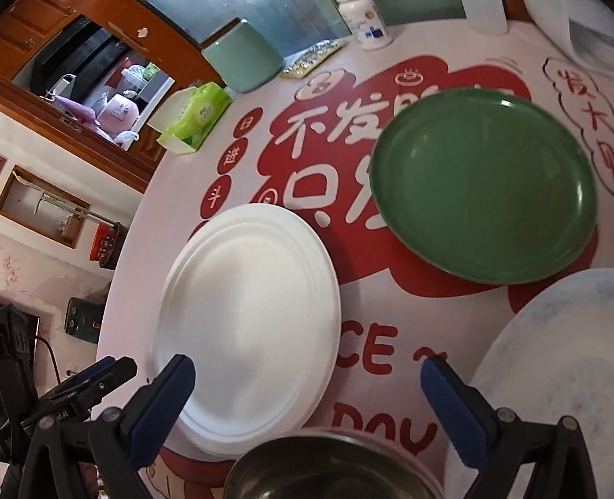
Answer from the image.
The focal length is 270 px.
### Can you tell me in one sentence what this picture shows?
A robot gripper reaches over a table with a pink and red cloth printed with Chinese characters, on which sit several plates, a metallic-looking round container and a few small items.

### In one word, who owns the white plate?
Unknown

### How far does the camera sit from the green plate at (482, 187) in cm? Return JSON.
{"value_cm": 16.0}

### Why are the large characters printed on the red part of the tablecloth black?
They're white, not black.

